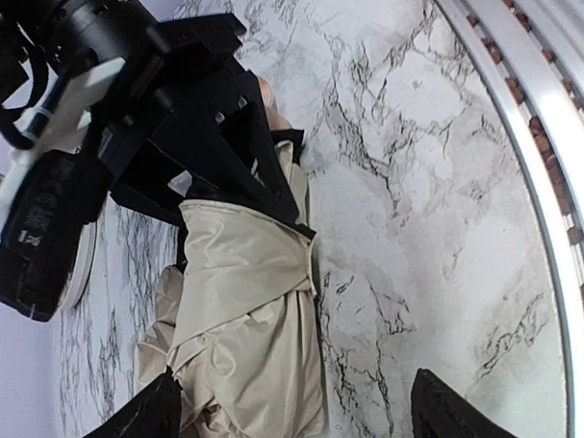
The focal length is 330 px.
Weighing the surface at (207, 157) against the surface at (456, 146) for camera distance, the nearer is the surface at (207, 157).
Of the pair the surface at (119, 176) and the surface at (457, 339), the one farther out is the surface at (119, 176).
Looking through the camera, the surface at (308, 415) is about 0.13 m away.
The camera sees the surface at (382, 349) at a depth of 0.14 m.
